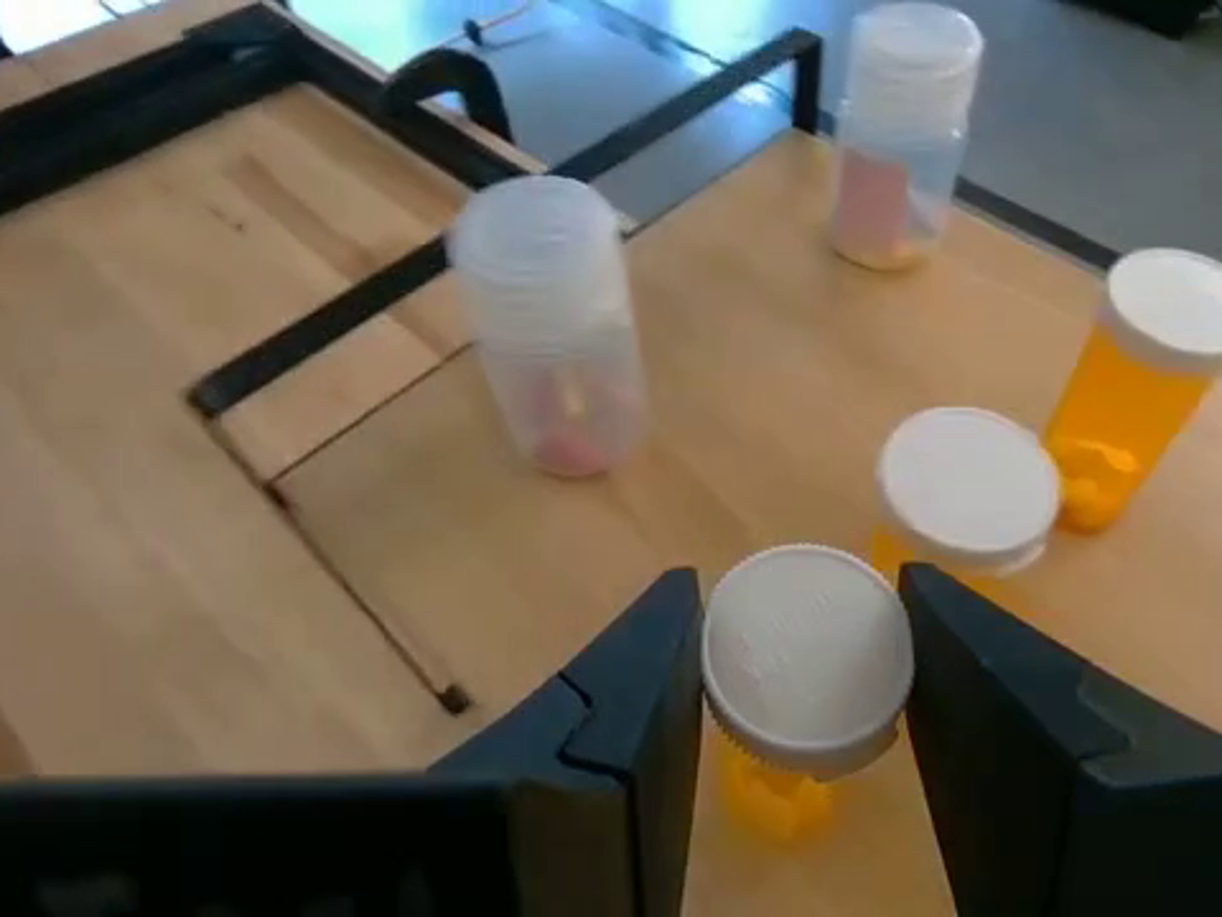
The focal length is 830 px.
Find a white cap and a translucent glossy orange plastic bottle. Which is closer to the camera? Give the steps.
White cap: pixel (808, 645), depth ≈ 9.5 cm
Translucent glossy orange plastic bottle: pixel (1182, 309), depth ≈ 14.0 cm
Depths: 9.5 < 14.0
Closer: white cap
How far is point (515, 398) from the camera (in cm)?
17.4
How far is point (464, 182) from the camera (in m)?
0.493
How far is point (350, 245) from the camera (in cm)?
46.1
